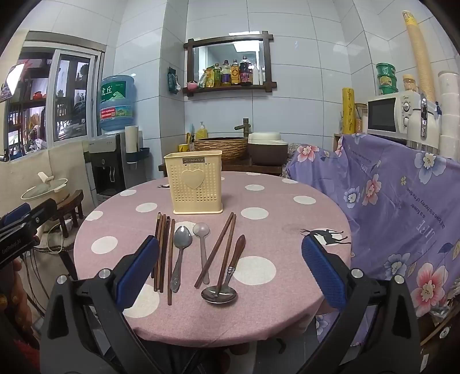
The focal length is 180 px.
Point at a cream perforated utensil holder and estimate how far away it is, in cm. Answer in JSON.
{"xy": [194, 173], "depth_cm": 41.8}
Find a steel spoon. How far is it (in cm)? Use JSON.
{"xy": [182, 239], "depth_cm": 32.5}
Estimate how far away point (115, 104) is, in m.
0.872
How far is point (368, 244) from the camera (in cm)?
57.6
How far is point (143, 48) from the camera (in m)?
0.909
